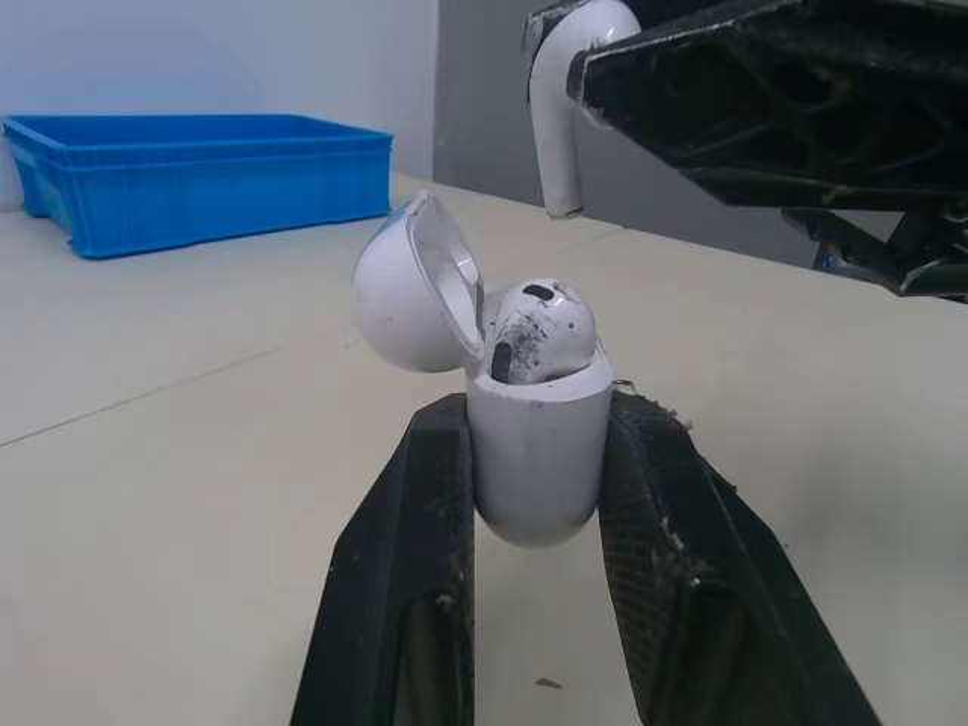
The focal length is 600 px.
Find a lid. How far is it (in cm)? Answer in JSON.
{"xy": [418, 288], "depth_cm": 7.2}
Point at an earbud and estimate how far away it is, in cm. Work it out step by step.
Location: (542, 341)
Opposite edges: (493, 331), (595, 331)
Apparent span = 595 - 493 = 102 px
True span ≈ 1.3 cm
Distance from the camera = focal length * true span / apparent span = 600 * 1.3 / 102 = 7.6 cm
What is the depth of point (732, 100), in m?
0.07
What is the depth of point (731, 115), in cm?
7.4
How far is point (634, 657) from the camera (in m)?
0.07
